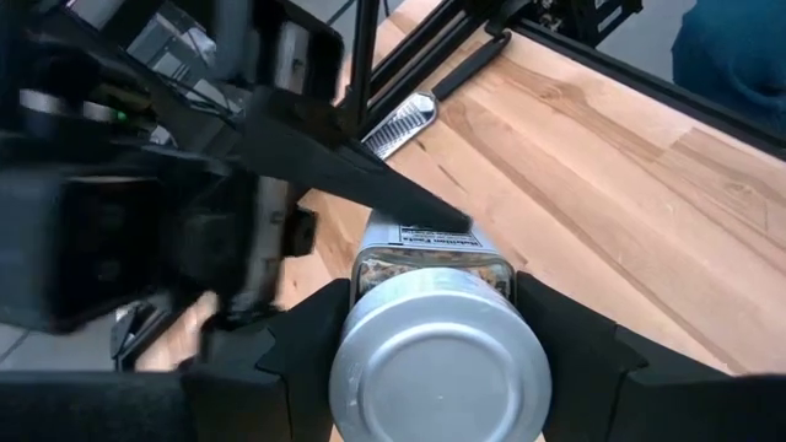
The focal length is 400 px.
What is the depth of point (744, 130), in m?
0.313
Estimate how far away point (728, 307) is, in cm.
27.3
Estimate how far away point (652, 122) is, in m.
0.355
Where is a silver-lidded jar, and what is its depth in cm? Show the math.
Position in the image: (440, 375)
Opposite edges: (337, 354), (544, 354)
Size in pixels = 544 - 337 = 207 px
Physical size ≈ 3.8 cm
Depth = focal length * physical size / size in pixels = 400 * 3.8 / 207 = 7.3 cm
